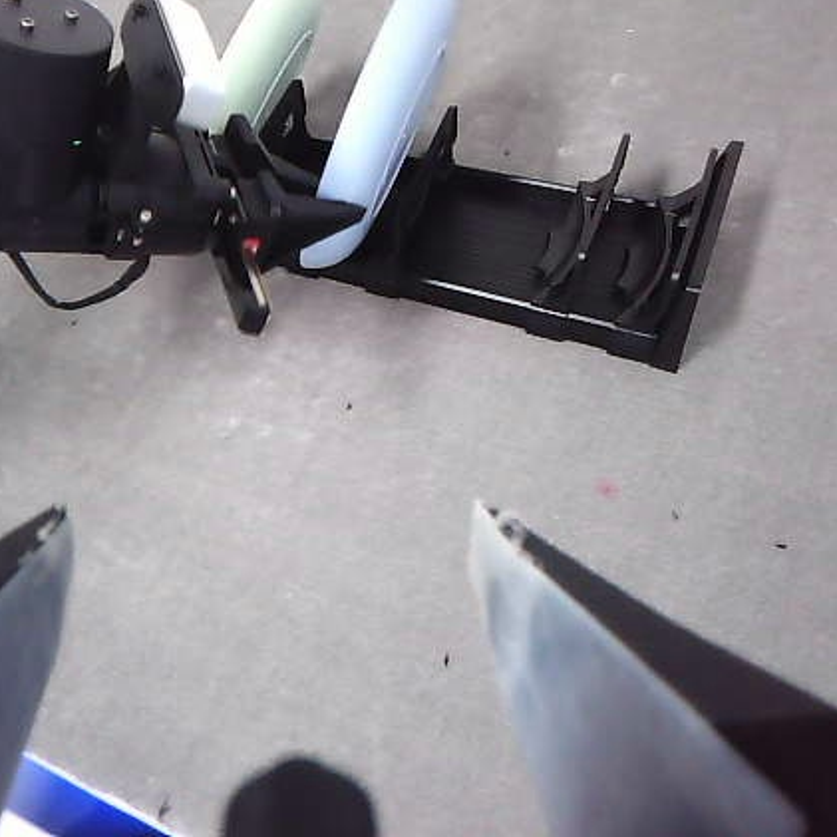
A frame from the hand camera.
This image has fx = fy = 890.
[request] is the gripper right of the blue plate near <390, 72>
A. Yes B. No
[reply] B
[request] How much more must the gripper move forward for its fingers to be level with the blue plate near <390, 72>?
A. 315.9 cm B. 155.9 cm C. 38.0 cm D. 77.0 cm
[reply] C
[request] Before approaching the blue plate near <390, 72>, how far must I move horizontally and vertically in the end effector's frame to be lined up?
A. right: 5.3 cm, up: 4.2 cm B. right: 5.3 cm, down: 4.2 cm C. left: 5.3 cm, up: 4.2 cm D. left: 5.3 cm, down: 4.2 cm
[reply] A
